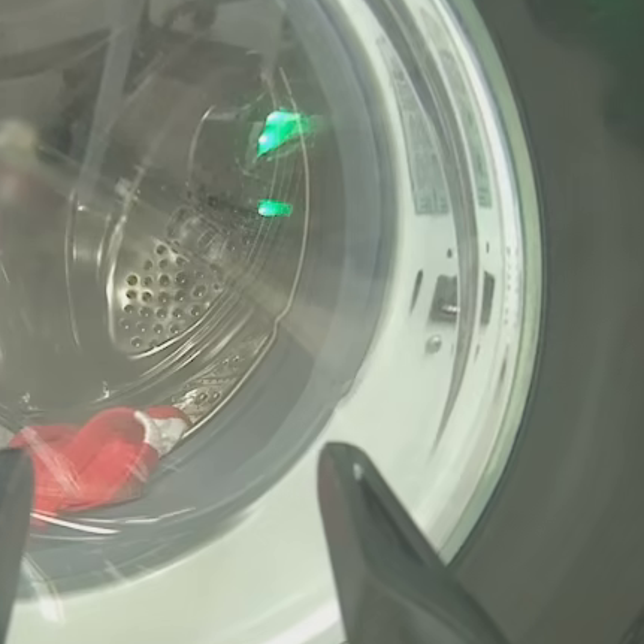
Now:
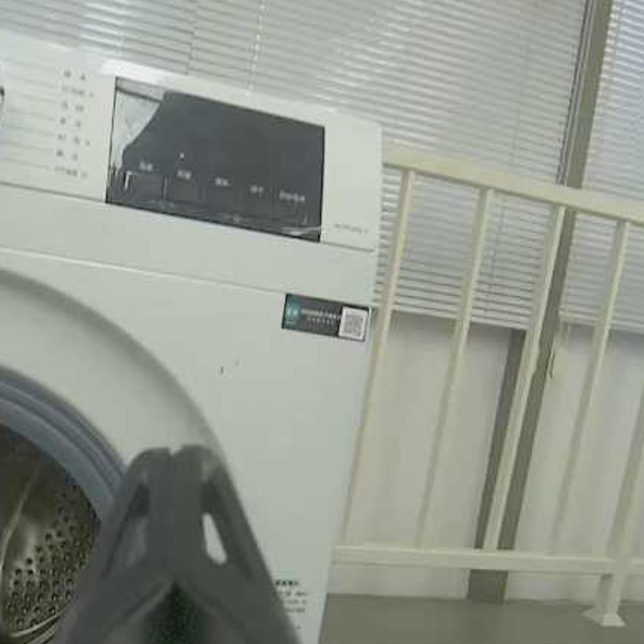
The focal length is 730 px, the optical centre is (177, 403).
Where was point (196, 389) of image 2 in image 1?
out of view
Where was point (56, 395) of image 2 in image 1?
out of view
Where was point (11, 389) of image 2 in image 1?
out of view
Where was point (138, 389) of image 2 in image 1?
out of view
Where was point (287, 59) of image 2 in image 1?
out of view
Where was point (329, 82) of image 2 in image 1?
out of view
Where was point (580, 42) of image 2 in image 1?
out of view
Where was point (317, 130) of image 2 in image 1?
out of view
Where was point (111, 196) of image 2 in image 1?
out of view
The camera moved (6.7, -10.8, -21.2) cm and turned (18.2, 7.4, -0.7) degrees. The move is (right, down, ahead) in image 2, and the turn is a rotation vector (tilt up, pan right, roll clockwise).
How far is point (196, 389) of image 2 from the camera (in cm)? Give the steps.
Match in image 1: out of view, so can't triangulate
Depth ≈ 49.1 cm
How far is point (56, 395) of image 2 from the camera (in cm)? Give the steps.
Match in image 1: out of view, so can't triangulate
Depth ≈ 48.4 cm
